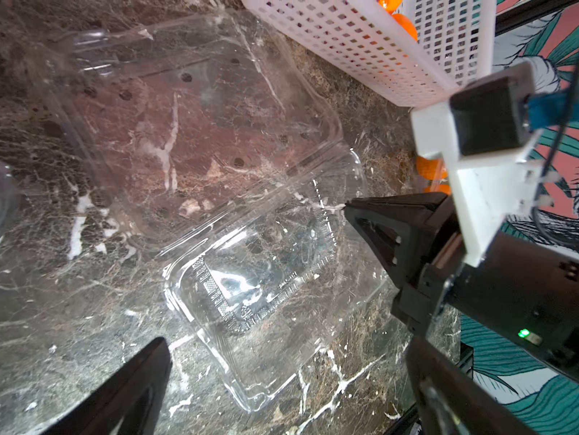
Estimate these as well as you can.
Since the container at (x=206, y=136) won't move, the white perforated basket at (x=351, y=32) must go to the left in the image to meet it.
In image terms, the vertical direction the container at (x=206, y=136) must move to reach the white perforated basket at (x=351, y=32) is up.
